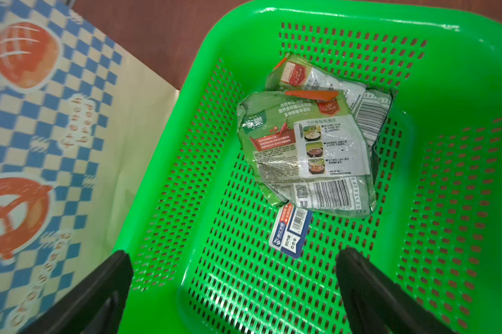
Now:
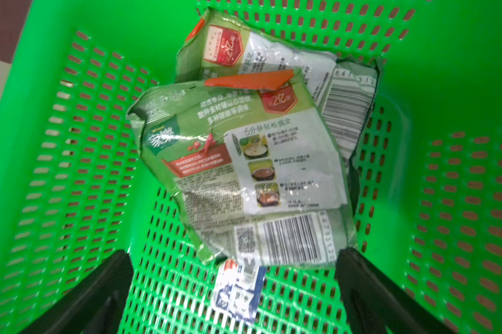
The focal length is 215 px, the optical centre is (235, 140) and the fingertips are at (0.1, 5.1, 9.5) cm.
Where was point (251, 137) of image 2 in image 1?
[311, 126]
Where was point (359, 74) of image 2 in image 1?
[380, 96]
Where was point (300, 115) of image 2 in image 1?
[342, 117]
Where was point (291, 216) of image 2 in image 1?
[332, 180]
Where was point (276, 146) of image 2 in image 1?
[326, 133]
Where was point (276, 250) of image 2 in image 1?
[322, 198]
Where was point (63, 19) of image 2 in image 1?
[215, 50]
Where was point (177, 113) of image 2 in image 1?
[265, 109]
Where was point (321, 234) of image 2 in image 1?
[351, 191]
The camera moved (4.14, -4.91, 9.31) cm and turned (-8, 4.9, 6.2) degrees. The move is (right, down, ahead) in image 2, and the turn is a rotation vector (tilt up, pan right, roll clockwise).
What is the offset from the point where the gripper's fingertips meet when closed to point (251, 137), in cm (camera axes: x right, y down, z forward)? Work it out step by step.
Match in image 1: (311, 126)
Lens distortion: small
Corrected for the turn = (311, 126) rotated by (8, -4.9, -6.2) degrees = (289, 89)
Parallax in y = 89 - 137 = -48 px
Pixels from centre = 89 - 140 = -51 px
Depth = (focal length * move down - pixels from centre * move ahead) / parallax = (215 * (-4.91) - (-51) * 9.31) / (-48) = (-1055.65 - (-474.81)) / (-48) = -580.84 / (-48) = 12.1 cm
Right of the camera = (x - centre x) * depth / focal length = (251 - 235) * 12.1 / 215 = 0.9 cm
Down from the camera = (y - centre y) * depth / focal length = (137 - 140) * 12.1 / 215 = -0.2 cm
From the fingertips = (right, down, depth) - fingertips = (0.9, -0.2, 12.1) - (0.1, 5.1, 9.5) = (0.8, -5.3, 2.6) cm
If I closed now, would that point be between the fingertips? no
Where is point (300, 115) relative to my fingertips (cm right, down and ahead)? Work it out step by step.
Match in image 1: (342, 117)
Lens distortion: small
Corrected for the turn = (342, 117) rotated by (8, -4.9, -6.2) degrees = (318, 77)
Parallax in y = 77 - 115 = -38 px
Pixels from centre = 77 - 140 = -63 px
Depth = (focal length * move down - pixels from centre * move ahead) / parallax = (215 * (-4.91) - (-63) * 9.31) / (-38) = (-1055.65 - (-586.53)) / (-38) = -469.12 / (-38) = 12.3 cm
Right of the camera = (x - centre x) * depth / focal length = (300 - 235) * 12.3 / 215 = 3.7 cm
Down from the camera = (y - centre y) * depth / focal length = (115 - 140) * 12.3 / 215 = -1.4 cm
From the fingertips = (right, down, depth) - fingertips = (3.7, -1.4, 12.3) - (0.1, 5.1, 9.5) = (3.6, -6.5, 2.8) cm
If I closed now, would that point be between the fingertips? no
